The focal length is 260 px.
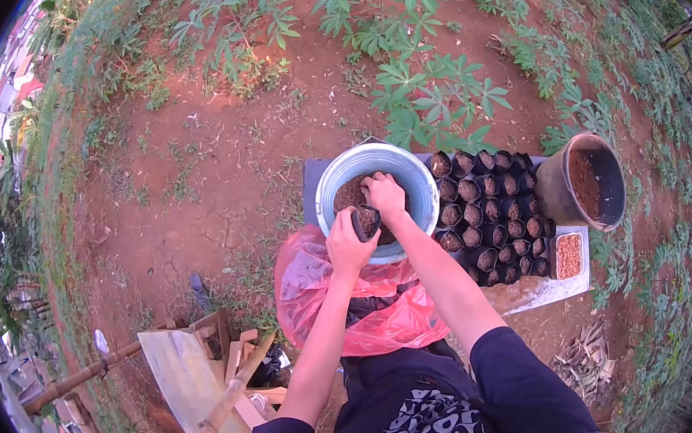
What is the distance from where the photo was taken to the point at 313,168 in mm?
712

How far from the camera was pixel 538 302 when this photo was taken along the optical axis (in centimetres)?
64.8

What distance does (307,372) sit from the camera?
1.153 feet

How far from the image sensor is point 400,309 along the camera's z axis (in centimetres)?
61.3

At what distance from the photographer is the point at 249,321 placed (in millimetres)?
1428

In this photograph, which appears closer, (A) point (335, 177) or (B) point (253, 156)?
(A) point (335, 177)

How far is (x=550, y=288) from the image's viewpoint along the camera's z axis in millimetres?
655

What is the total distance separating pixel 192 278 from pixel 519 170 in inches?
72.16

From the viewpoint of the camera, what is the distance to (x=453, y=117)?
45.73 inches

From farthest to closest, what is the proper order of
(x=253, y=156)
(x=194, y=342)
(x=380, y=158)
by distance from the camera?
(x=253, y=156) > (x=194, y=342) > (x=380, y=158)

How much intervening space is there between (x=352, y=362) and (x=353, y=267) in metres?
0.240

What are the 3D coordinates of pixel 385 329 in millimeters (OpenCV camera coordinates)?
(90, 265, 567)

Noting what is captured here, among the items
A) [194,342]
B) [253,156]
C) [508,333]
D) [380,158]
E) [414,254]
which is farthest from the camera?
[253,156]

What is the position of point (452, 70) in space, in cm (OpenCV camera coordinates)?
(52.8, -74.9, 109.3)

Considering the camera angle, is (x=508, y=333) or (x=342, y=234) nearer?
(x=508, y=333)

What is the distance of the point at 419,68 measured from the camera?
58.88 inches

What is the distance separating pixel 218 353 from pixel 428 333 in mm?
1434

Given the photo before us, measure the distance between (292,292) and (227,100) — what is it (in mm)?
1633

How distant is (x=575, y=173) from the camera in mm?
602

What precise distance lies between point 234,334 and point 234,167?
1.063 meters

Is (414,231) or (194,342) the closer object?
(414,231)

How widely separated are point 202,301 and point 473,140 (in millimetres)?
1760

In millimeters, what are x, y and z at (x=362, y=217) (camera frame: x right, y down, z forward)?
(32, 1, 501)
